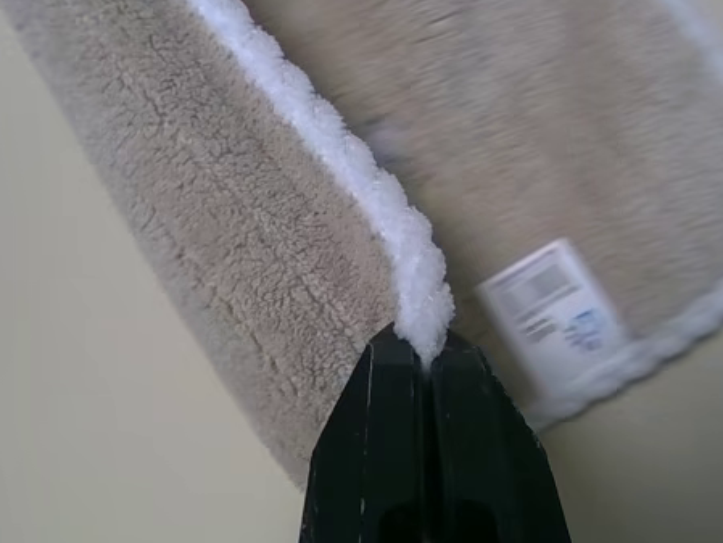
The camera depth at the spot at x=20, y=419 is 179 millimetres.
By my estimate, the spot at x=585, y=282 is 168 millimetres from the camera.
Looking through the camera, the spot at x=685, y=297 is about 165 millimetres away.
The distance between the lens and the spot at x=126, y=110 is 171 millimetres.
The Euclidean distance from the spot at x=29, y=57 to the spot at x=685, y=297 measures 203 millimetres.
The camera sees the spot at x=29, y=57 at a depth of 195 millimetres.
The spot at x=284, y=518 lies at roughly 167 millimetres from the camera.
